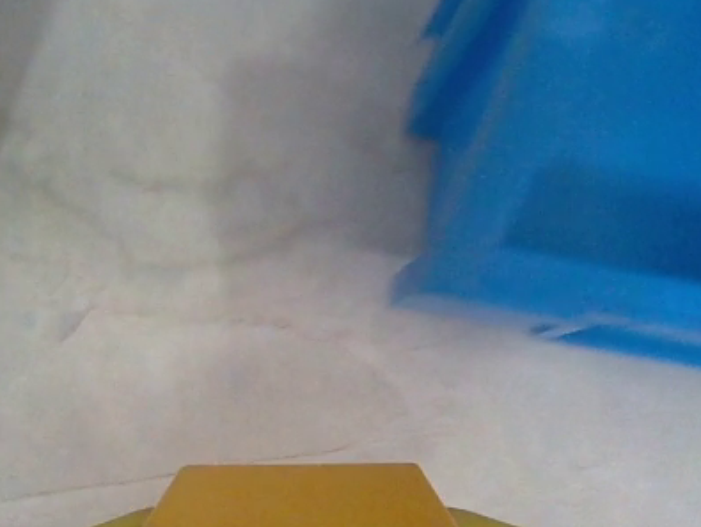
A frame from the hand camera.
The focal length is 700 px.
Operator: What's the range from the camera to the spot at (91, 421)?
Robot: The depth is 19.4 cm.
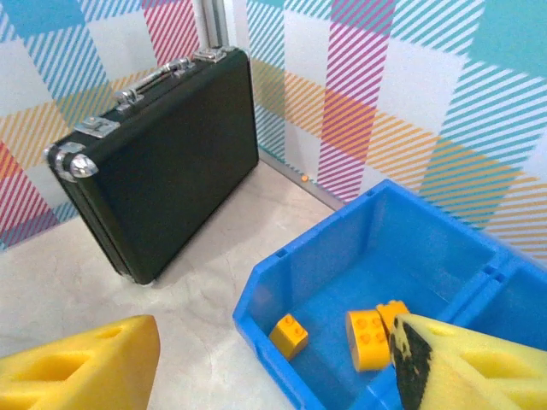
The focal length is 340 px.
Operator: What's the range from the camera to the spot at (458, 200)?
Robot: The depth is 40.0 cm.
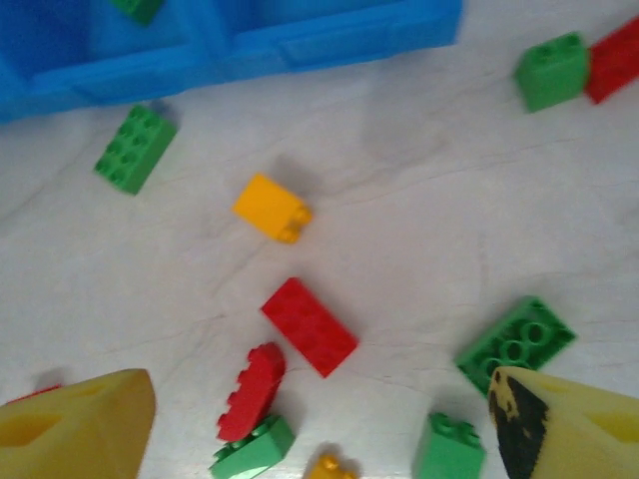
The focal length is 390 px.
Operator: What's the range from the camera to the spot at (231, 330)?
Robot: The depth is 28.8 cm.
